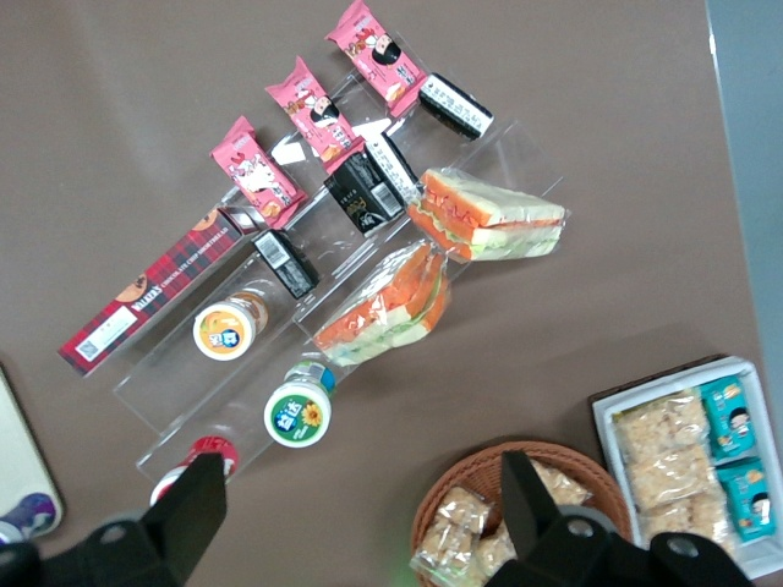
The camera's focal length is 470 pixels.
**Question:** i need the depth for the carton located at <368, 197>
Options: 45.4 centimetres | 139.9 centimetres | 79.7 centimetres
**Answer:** 45.4 centimetres

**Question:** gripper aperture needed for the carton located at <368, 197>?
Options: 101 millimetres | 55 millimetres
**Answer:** 55 millimetres

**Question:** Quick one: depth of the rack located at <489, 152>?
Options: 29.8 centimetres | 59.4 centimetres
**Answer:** 59.4 centimetres

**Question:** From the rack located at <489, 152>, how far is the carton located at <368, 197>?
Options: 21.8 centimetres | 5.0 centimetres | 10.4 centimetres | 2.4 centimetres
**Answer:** 21.8 centimetres

